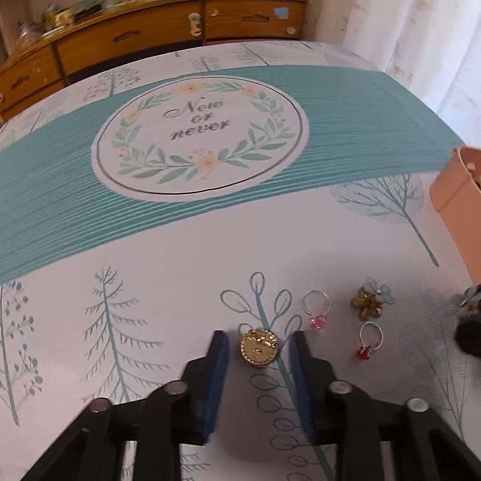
The real-world width of the round gold brooch @ (258, 347) is close to 2.0 cm.
The distance between the lens and the blue flower clip @ (373, 298) is 14.0 cm.
